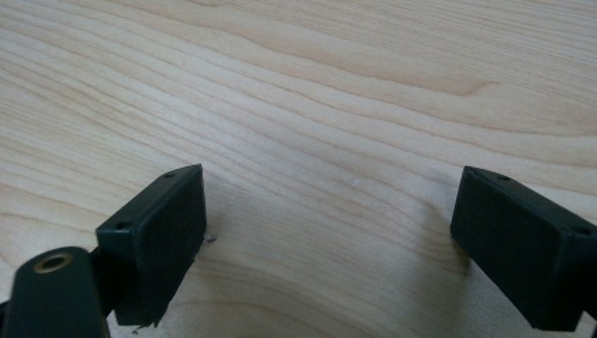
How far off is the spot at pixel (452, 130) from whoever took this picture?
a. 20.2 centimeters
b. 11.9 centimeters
b
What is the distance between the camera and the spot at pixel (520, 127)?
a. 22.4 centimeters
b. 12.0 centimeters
b
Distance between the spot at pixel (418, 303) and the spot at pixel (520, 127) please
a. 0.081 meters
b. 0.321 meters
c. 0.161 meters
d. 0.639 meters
a
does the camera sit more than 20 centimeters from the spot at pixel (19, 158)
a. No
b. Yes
a
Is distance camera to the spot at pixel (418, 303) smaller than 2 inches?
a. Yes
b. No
b
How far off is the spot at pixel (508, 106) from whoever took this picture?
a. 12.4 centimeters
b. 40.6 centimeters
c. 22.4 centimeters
a
